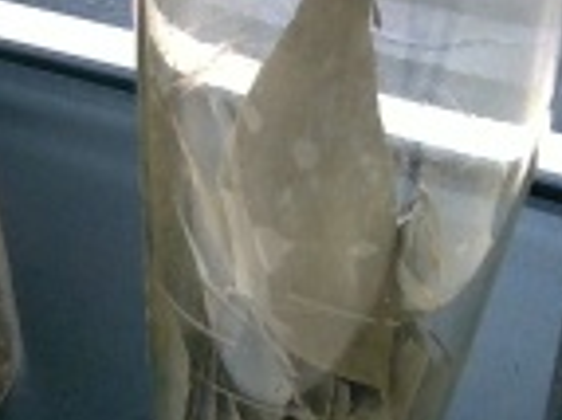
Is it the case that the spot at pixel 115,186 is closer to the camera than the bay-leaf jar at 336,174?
no

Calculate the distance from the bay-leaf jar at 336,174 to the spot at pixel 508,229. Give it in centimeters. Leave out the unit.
4.3

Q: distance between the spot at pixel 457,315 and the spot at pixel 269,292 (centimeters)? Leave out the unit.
3.6

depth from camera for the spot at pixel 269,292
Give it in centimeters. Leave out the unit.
14.2

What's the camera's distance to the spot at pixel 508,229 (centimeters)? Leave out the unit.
15.5

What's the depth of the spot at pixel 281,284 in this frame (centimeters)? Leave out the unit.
14.0

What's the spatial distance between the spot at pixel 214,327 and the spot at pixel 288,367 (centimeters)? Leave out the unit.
1.5

